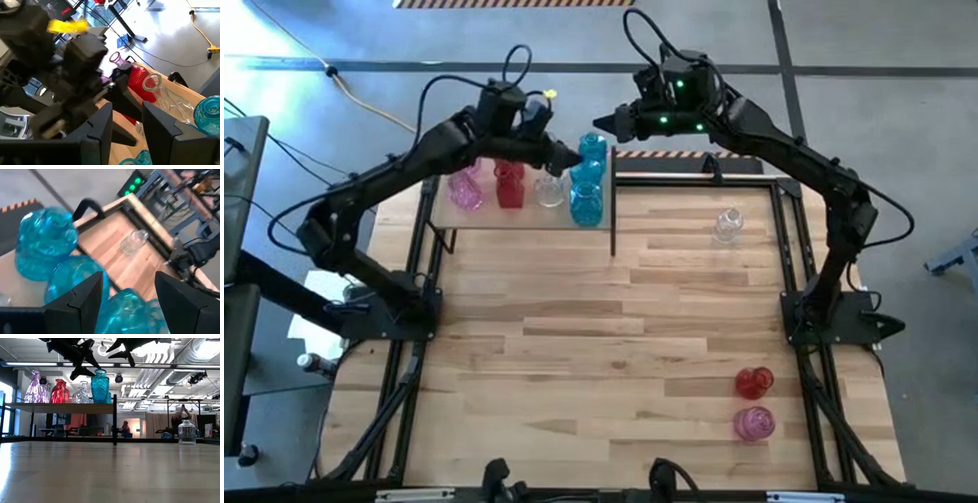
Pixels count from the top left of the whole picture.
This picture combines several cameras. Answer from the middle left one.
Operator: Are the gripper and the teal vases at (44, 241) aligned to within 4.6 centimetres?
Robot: No.
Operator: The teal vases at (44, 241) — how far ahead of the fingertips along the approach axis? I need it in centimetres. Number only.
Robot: 5.3
